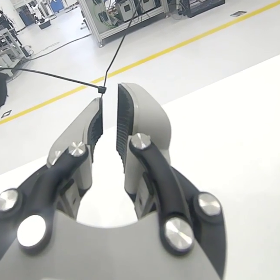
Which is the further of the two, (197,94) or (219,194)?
(197,94)

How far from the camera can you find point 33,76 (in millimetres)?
2895

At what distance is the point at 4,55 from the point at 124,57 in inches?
104.38

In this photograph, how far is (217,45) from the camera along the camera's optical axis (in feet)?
5.87

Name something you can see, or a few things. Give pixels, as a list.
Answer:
- thin black zip tie [102,89]

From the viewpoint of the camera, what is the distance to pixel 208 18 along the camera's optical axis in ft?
7.45

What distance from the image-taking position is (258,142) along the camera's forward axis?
28.1cm

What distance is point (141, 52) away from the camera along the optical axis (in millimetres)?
2208

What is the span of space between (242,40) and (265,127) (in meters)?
1.82

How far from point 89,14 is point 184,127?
9.661 feet

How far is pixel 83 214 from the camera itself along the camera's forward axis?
0.911 ft

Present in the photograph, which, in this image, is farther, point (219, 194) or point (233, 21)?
point (233, 21)

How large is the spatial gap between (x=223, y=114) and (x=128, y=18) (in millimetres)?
2958

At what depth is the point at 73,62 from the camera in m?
2.75

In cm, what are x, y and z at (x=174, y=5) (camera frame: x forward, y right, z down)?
(275.2, 55.9, -209.8)

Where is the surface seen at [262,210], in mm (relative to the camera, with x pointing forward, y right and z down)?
(233, 116, 64)

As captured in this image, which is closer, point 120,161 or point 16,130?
point 120,161

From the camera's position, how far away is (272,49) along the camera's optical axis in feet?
4.97
